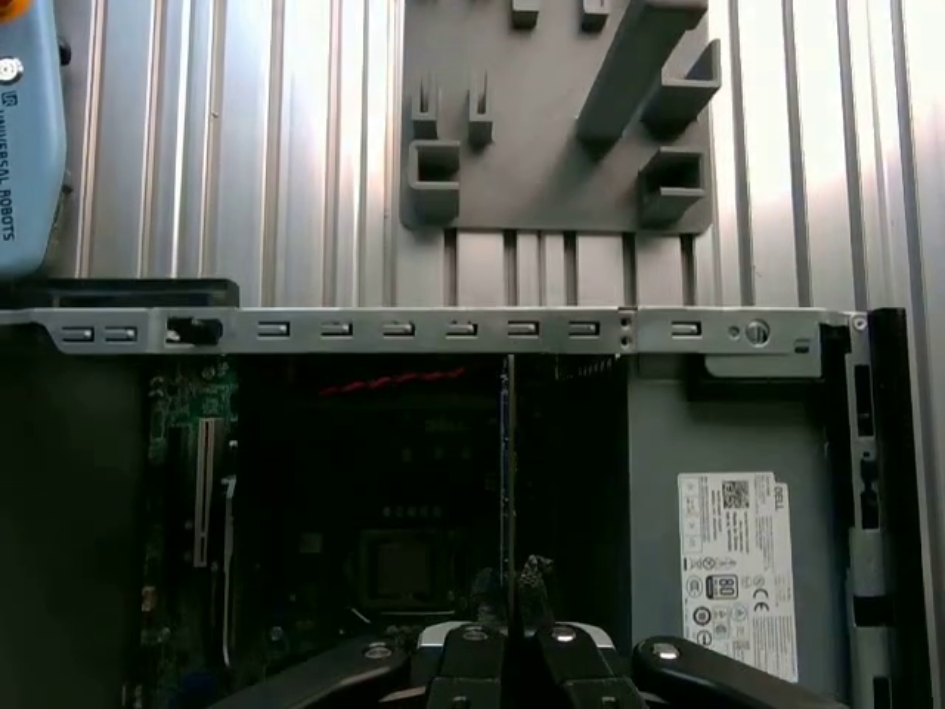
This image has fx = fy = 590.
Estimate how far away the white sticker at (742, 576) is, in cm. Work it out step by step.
Real size ≈ 4.2 cm
Edges: (681, 578), (791, 575)
Size in pixels = sqrt((791 - 681)^2 + (578 - 575)^2) = 110 px
Distance from the camera = focal length * real size / size in pixels = 590 * 4.2 / 110 = 22.5 cm
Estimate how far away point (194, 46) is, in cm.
39.5
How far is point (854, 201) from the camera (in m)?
0.398
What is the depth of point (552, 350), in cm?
21.1
